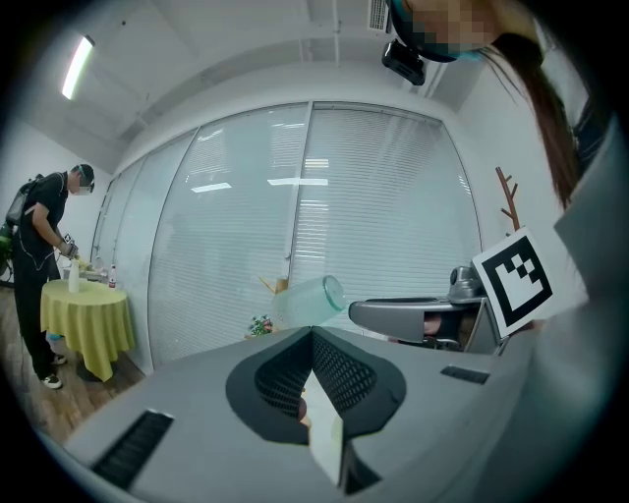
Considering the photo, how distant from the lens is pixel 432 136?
2.461 ft

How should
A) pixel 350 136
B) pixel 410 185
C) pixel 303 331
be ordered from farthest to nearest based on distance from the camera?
pixel 350 136, pixel 410 185, pixel 303 331

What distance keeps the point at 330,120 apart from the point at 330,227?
2.626ft

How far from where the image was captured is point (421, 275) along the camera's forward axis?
0.621 m

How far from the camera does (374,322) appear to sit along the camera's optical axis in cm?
12.7

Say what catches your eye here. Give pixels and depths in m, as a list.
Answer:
- cup [310,300]: 0.192 m

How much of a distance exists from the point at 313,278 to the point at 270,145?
2.812 ft

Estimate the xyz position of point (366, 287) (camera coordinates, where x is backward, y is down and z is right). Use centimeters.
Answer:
(-64.1, 16.4, 23.1)

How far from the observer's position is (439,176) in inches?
27.28

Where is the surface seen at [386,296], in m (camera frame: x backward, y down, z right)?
(-0.623, 0.206, 0.328)

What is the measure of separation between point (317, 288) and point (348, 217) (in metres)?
0.571

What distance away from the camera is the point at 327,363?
0.080 m

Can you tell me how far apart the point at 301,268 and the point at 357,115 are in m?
1.125

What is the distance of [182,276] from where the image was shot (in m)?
0.723

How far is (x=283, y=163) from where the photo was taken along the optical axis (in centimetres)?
77.4

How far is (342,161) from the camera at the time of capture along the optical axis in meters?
0.754

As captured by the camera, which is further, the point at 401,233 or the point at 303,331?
the point at 401,233

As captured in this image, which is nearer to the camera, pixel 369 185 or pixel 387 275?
pixel 387 275
